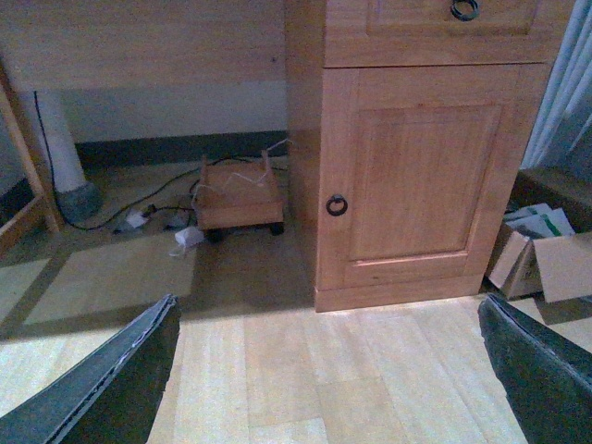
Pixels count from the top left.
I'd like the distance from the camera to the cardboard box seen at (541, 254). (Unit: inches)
32.2 inches

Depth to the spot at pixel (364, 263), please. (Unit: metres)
0.777 metres

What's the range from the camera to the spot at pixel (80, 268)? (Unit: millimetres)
1039 millimetres

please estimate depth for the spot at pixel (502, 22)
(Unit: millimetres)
583 millimetres

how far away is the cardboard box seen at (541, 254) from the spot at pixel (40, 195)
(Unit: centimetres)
141.0 centimetres

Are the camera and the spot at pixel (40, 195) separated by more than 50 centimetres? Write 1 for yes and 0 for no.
1

